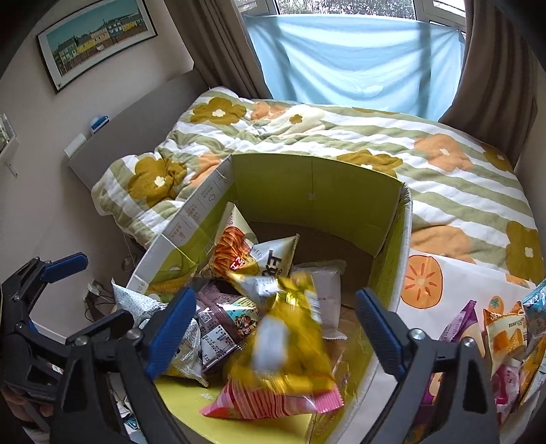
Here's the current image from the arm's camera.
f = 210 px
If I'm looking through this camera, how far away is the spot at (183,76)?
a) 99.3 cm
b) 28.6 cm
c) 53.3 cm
a
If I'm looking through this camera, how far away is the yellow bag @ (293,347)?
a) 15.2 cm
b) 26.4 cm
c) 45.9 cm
a
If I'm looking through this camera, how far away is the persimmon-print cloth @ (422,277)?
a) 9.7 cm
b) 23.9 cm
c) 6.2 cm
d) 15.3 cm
b
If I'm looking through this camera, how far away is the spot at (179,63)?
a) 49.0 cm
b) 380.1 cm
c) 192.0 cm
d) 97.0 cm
d
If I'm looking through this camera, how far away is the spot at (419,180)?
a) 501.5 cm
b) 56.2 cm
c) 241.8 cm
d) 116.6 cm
b
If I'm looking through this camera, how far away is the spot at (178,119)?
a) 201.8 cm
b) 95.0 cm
b
